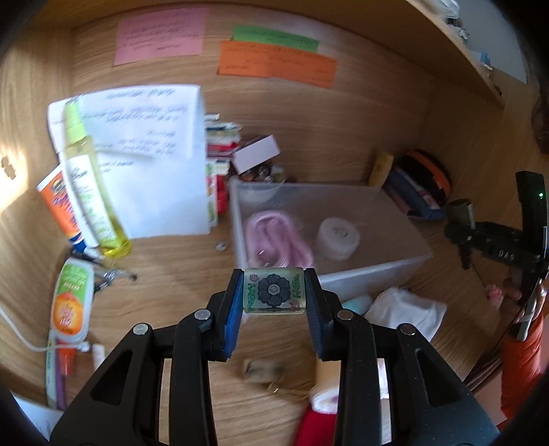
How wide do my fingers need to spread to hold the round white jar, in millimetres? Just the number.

62

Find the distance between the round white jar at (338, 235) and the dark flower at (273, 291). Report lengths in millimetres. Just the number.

207

